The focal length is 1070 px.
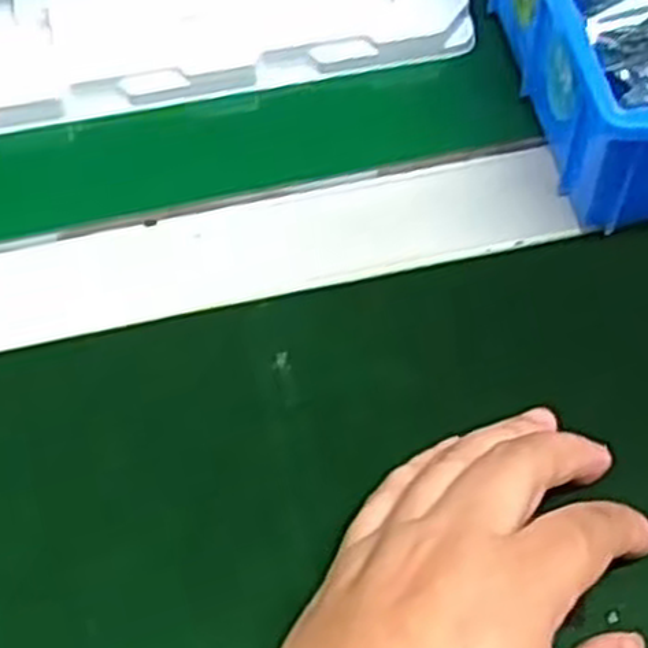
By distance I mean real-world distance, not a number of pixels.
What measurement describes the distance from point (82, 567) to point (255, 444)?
0.065 metres

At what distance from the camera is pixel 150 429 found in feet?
1.138

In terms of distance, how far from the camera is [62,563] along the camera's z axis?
32.2 centimetres

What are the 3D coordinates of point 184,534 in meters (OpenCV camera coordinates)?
(-0.043, 0.065, 0.329)

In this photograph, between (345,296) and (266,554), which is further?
(345,296)

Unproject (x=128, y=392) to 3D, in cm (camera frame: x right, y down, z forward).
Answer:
(-6.5, 2.3, 35.4)

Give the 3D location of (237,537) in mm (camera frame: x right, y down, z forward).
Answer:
(-26, 65, 327)

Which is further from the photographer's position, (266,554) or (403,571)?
(266,554)

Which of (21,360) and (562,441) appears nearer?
(562,441)

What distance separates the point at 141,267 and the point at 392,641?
0.573 ft

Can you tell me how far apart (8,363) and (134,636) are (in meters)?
0.104

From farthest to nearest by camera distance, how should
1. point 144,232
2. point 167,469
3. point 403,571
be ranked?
point 144,232
point 167,469
point 403,571

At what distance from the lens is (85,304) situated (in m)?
0.370

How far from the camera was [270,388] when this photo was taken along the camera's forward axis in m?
0.353

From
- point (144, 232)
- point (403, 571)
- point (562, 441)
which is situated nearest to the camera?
point (403, 571)

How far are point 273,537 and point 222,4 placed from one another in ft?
0.727

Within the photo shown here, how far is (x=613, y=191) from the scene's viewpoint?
0.358m

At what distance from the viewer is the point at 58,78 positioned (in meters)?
0.408

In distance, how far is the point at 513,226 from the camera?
1.246 feet

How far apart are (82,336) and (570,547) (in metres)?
0.180

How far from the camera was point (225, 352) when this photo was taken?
36.0 centimetres

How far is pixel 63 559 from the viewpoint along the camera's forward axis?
322 millimetres

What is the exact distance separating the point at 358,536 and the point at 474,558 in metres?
0.047
